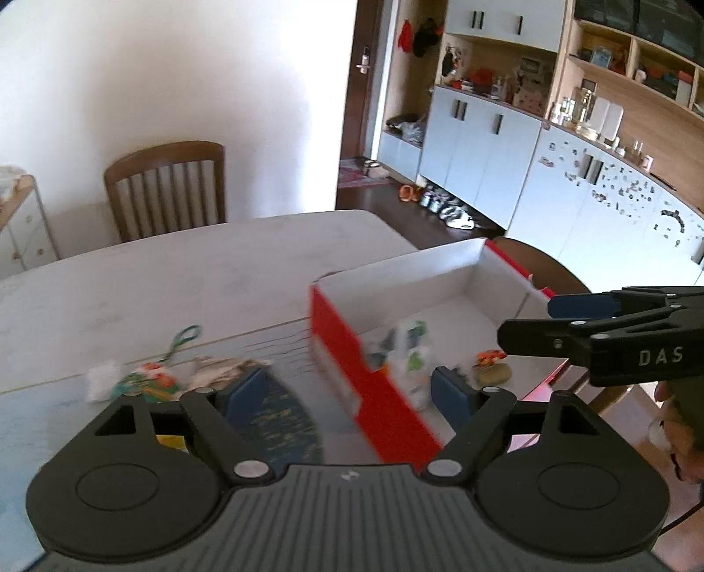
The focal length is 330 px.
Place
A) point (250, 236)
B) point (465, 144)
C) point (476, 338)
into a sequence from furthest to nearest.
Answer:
1. point (465, 144)
2. point (250, 236)
3. point (476, 338)

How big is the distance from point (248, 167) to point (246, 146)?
0.294 feet

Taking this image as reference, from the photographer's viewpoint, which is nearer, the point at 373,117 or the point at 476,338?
the point at 476,338

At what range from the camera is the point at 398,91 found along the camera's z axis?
265.0 cm

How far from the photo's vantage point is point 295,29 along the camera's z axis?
908 mm

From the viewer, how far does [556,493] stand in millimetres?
44

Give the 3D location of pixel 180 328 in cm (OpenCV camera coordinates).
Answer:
(-22.3, 4.8, 39.9)

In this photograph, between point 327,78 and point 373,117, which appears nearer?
point 327,78

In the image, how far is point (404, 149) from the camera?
2670 mm

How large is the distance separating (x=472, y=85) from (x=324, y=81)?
65.11 inches

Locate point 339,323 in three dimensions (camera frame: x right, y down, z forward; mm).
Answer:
(-9, 28, 300)

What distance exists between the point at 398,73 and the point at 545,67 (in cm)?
139.5

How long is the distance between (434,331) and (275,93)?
1076 millimetres

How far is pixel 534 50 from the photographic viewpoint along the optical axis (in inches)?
54.50

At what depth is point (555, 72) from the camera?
1287 mm

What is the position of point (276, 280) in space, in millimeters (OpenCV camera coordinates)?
(-110, -19, 498)

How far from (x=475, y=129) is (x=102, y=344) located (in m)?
2.34

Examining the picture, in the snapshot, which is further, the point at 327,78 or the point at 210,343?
the point at 327,78

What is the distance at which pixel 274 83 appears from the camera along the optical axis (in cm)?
102.4

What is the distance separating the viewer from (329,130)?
1262 millimetres

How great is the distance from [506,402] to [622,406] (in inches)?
73.68

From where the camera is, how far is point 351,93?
2660 millimetres

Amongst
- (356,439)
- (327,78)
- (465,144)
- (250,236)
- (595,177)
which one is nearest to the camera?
(356,439)
